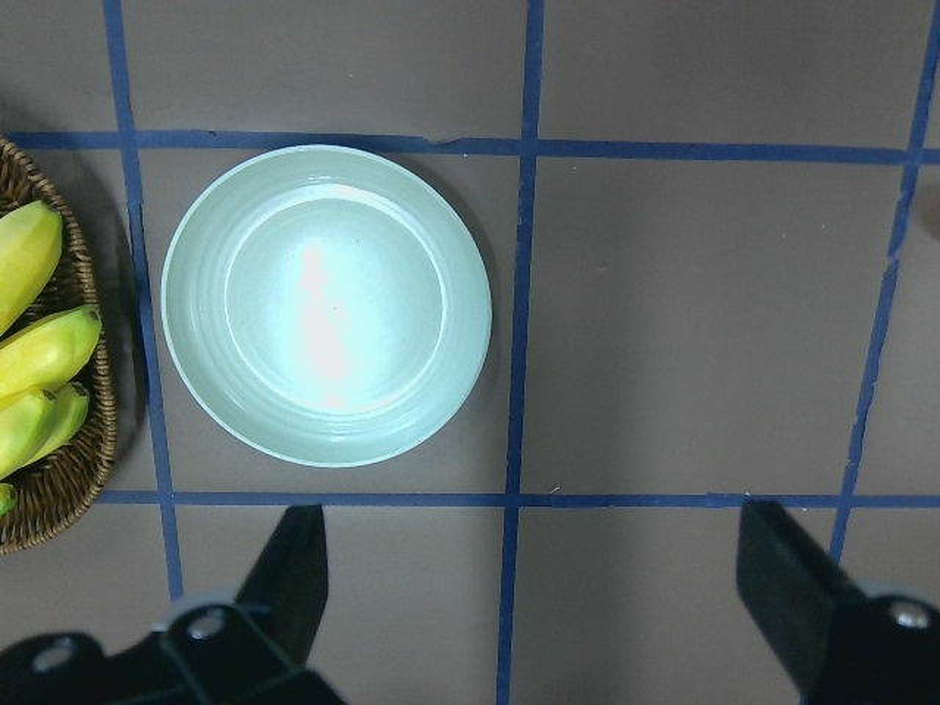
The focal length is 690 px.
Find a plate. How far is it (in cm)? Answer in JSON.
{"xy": [325, 293], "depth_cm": 42.6}
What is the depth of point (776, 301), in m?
0.44
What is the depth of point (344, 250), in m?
0.42
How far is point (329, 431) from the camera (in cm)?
44.4
